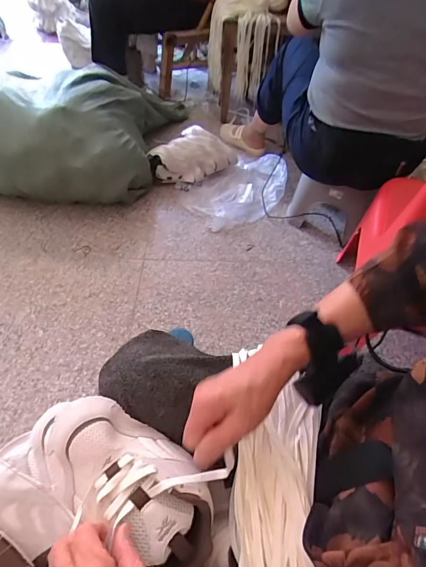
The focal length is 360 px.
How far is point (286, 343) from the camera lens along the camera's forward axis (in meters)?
0.346

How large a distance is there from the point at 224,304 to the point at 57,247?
583mm

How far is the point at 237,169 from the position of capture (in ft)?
4.612

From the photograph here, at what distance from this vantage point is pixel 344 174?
100.3 centimetres

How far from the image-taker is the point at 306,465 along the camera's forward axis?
1.210 feet

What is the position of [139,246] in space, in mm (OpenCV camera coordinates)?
(-242, -121, 1174)

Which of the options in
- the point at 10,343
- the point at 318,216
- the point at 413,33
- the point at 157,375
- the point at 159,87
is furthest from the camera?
the point at 159,87

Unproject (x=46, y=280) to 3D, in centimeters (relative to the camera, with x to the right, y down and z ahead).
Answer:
(-50.2, -0.9, 107.7)

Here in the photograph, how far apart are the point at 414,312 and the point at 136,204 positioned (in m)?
1.109

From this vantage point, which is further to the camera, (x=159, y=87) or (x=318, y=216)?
(x=159, y=87)

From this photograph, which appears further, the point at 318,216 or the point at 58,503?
the point at 318,216

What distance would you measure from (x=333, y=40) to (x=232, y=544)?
3.302 feet

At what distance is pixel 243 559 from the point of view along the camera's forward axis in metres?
0.355

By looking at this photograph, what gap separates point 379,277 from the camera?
0.356 meters

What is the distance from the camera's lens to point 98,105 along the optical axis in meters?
1.145

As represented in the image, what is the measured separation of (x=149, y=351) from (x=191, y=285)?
2.061 ft

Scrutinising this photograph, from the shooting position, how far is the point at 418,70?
0.802 meters

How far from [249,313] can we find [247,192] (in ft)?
1.769

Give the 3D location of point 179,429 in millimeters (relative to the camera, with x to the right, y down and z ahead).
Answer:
(-40, 174, 429)

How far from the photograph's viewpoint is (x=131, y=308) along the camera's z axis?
1027 mm

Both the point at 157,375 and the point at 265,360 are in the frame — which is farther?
the point at 157,375

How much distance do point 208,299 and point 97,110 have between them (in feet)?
2.297

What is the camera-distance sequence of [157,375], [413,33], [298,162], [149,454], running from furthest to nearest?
[298,162] → [413,33] → [157,375] → [149,454]
